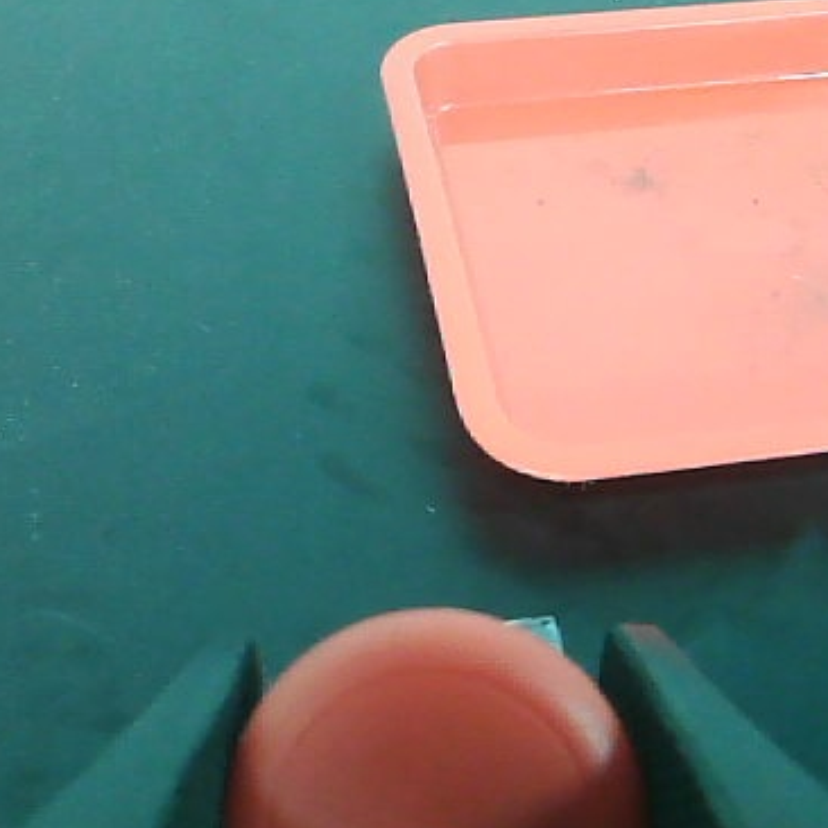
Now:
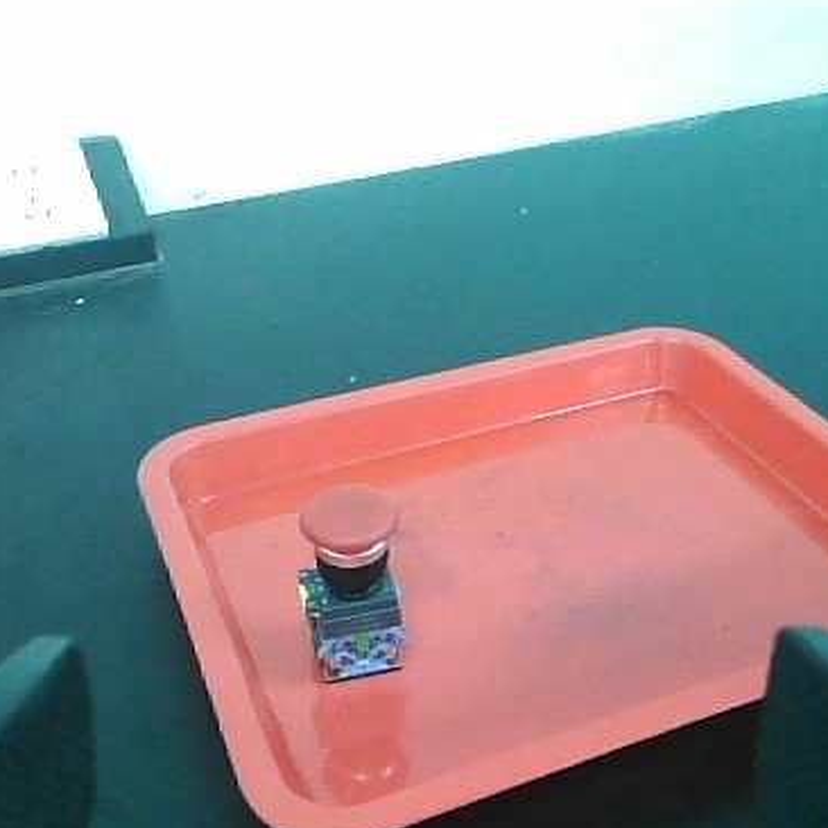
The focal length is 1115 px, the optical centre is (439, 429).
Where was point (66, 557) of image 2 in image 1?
[301, 143]
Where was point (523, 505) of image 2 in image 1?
[787, 173]
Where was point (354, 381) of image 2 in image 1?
out of view
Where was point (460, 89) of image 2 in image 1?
out of view
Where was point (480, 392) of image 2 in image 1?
[766, 34]
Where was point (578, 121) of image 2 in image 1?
out of view
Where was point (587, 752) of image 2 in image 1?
[815, 445]
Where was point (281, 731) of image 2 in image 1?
[498, 360]
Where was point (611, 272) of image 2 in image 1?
out of view
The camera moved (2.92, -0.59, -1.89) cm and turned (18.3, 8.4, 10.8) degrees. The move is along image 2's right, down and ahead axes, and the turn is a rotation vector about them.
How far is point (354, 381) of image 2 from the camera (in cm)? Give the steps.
In image 1: out of view, so can't triangulate
Depth by eye ≈ 67.0 cm
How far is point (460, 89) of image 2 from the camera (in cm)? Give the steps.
In image 1: out of view, so can't triangulate
Depth by eye ≈ 95.1 cm
